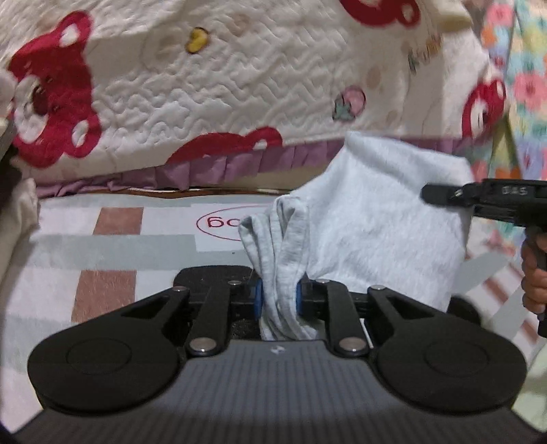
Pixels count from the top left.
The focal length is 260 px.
> Tell me the distance from the viewpoint to the patterned mat near (x=113, y=246). In inches, please.
10.5
> In three-dimensional space, how far apart are the bed cover near (x=212, y=99) and the patterned mat near (x=113, y=246)? In inches, please.
9.9
> Which sits in front relative to the camera, the spot at (x=167, y=328) or the bed cover near (x=212, y=99)?
spot at (x=167, y=328)
> Camera-to-spot at (x=120, y=166) range? In inches, please.
14.0
> Need depth of the spot at (x=180, y=200) from the camera. In inches, please.
15.4
> Determine whether the spot at (x=386, y=54) is positioned farther from the camera than the spot at (x=177, y=97).
yes
> If I'm looking through this camera, how far away is the spot at (x=247, y=114)? In inches, please.
15.2
> What distance separates the spot at (x=328, y=23) from the camera? In inches, please.
13.4
